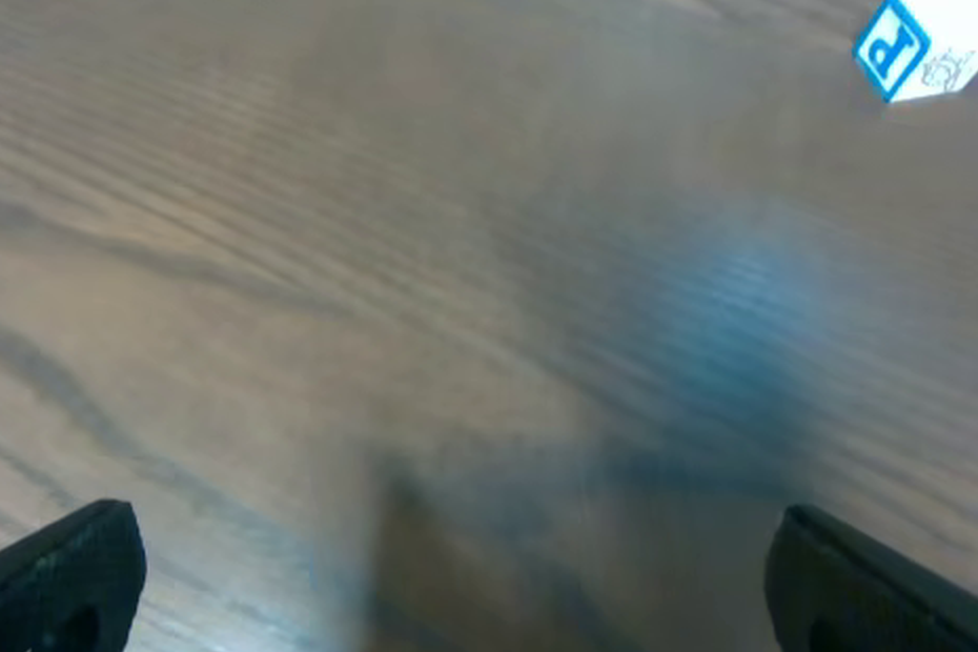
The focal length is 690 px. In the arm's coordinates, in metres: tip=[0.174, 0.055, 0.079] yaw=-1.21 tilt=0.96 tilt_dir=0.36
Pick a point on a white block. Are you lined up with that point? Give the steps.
White block: pixel (936, 32)
Going straight down, the gripper lands at: (441, 598)
Error right in the picture ≈ 0.166 m
Error up in the picture ≈ 0.176 m
Picture right, in the arm's axes = (cos(yaw), sin(yaw)) = (cos(-1.21), sin(-1.21)) = (0.353, -0.936)
Picture up, in the arm's axes = (-sin(yaw), cos(yaw)) = (0.936, 0.353)
Move = error right × picture right + error up × picture up = 0.166 × (0.353, -0.936) + 0.176 × (0.936, 0.353) = (0.223, -0.093) m
New position = tip + move = (0.174, 0.055) + (0.223, -0.093) = (0.397, -0.038) m
Length of the move = √(0.223² + (-0.093)²) = 0.242 m
Lined up (within 0.02 m)? 0.242 ≥ 0.02, so no
